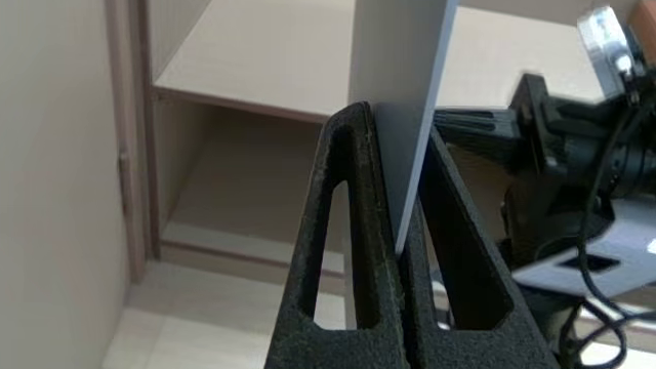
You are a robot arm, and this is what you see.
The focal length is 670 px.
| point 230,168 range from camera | 1.399 m |
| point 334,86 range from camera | 1.080 m |
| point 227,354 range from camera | 1.139 m |
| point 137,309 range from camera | 1.171 m |
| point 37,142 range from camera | 0.723 m |
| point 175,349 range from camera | 1.129 m |
